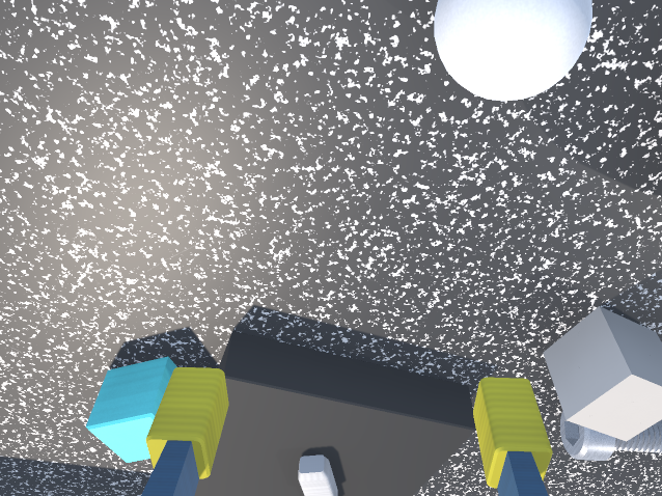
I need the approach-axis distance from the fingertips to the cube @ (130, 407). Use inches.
Estimated 3.7 in.
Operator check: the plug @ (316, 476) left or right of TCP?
The plug @ (316, 476)? left.
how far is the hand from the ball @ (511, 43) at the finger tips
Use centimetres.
Estimated at 9.4 cm.
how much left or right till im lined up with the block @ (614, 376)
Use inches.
Just about 4.4 in right.
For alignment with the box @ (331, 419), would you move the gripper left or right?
My answer: left.
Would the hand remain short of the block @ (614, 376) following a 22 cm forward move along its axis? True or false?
False
